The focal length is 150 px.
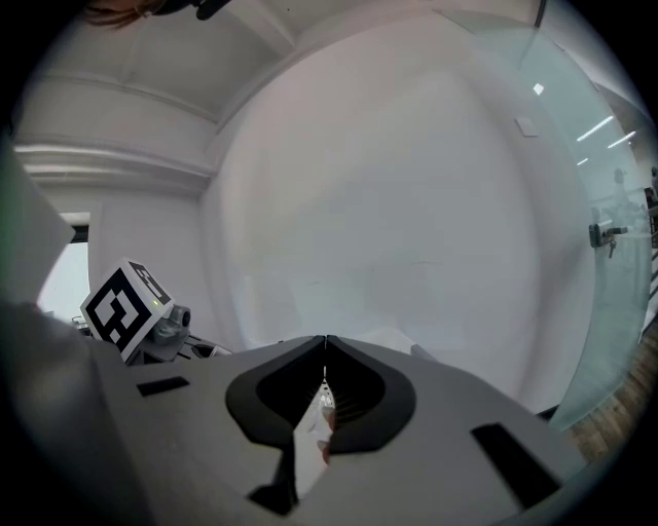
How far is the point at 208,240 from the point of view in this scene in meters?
1.209

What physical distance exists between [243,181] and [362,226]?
875 mm

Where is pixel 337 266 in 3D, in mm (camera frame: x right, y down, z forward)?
(35, 21, 630)

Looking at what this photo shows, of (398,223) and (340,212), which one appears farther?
(340,212)

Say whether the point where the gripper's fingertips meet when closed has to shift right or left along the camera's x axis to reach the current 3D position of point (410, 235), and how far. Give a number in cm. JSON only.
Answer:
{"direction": "right", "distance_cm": 28.8}

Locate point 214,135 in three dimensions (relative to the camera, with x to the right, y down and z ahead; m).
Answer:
(-1.466, -1.616, 1.377)

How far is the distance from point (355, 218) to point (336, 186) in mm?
161

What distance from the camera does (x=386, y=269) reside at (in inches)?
21.37

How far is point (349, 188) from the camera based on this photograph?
58.1cm

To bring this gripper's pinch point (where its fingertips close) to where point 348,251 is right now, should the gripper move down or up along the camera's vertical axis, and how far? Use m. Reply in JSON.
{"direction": "up", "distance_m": 0.093}

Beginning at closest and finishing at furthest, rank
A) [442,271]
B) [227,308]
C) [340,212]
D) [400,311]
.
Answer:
[442,271]
[400,311]
[340,212]
[227,308]

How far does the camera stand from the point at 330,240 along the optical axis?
63.7 cm

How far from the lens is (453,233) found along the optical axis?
42.9 cm

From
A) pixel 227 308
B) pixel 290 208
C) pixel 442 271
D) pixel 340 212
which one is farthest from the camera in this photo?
pixel 227 308

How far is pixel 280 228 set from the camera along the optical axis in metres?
0.763

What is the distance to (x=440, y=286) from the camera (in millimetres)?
460

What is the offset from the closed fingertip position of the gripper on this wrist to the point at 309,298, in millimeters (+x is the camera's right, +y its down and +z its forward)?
(-83, 119, 600)

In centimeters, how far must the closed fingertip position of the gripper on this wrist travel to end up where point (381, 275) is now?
48.7

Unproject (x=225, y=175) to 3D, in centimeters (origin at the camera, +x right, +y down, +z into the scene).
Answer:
(-82.4, -68.8, 101.0)

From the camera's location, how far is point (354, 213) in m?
0.581

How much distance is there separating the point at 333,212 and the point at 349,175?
0.164m

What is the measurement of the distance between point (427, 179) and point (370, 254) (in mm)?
338

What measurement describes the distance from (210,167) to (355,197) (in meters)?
1.351

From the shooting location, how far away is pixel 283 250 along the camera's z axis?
0.763m

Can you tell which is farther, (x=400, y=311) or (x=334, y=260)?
(x=334, y=260)

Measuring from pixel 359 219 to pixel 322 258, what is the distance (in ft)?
0.733
